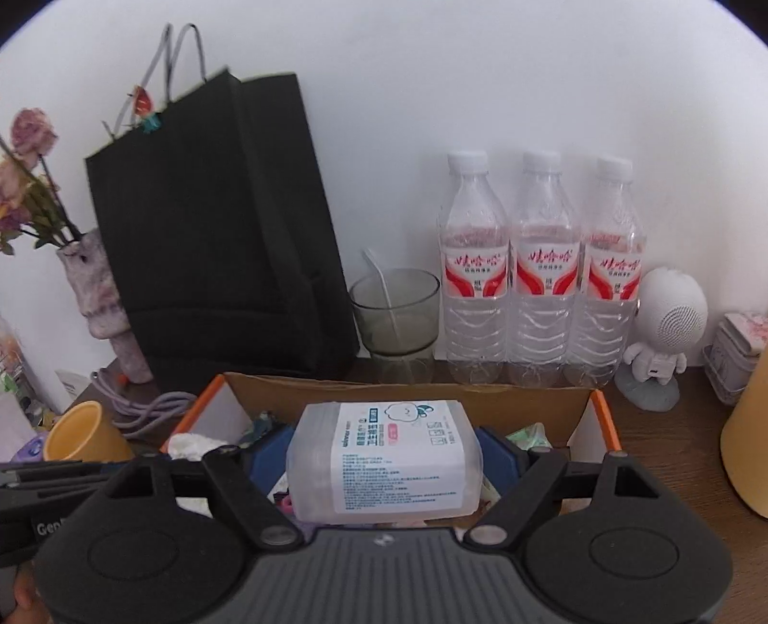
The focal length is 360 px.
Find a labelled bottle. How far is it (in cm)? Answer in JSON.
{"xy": [473, 226], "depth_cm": 27.0}
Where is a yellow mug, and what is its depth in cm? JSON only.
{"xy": [91, 445], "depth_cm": 25.3}
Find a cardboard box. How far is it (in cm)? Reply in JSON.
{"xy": [577, 421], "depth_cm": 25.4}
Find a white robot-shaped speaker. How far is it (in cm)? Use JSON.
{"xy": [670, 321], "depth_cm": 24.1}
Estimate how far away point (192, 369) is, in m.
0.369
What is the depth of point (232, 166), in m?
0.218
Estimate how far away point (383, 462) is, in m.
0.114
